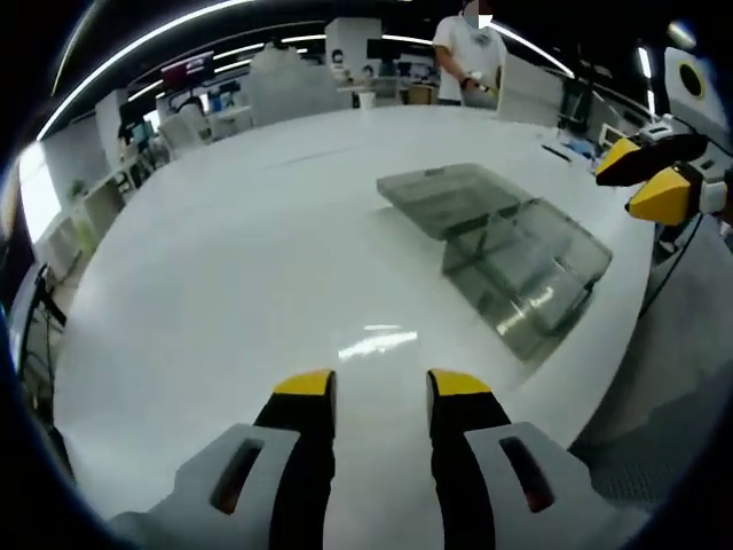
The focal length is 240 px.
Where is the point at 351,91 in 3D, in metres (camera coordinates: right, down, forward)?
(-0.306, -2.052, 2.306)

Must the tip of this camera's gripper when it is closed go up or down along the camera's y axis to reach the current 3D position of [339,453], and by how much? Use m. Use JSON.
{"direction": "down", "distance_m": 0.063}

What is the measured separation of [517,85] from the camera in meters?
0.789

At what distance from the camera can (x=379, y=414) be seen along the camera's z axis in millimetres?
135

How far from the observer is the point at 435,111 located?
91.2 centimetres

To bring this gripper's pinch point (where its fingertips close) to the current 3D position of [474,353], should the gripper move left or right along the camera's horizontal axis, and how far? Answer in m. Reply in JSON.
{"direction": "right", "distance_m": 0.075}

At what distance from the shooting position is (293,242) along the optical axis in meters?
0.257

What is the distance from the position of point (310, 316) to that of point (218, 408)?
109 mm

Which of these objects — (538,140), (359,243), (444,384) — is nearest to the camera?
(444,384)

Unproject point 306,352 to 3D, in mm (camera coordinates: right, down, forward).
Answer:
(-52, 63, 167)

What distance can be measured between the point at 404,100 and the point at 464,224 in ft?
14.550

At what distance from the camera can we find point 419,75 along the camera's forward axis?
3.648 meters

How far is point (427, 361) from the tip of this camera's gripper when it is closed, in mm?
55

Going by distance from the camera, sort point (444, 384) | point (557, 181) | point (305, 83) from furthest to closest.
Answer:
1. point (305, 83)
2. point (557, 181)
3. point (444, 384)

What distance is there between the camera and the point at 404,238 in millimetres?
255

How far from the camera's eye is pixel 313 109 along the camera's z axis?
0.975 m

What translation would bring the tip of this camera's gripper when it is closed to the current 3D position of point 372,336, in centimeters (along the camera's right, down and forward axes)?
(-0.1, 0.1, 5.2)

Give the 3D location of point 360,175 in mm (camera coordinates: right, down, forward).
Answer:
(-27, -145, 372)

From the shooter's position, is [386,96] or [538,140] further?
[386,96]

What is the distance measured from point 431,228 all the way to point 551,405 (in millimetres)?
177

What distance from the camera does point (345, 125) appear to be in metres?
0.676

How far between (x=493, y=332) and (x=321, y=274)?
158mm

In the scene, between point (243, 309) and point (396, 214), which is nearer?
point (243, 309)

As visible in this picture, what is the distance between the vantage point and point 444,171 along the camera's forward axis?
299mm

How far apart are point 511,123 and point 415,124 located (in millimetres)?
629

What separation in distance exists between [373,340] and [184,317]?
7.44 inches

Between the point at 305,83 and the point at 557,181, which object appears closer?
the point at 557,181
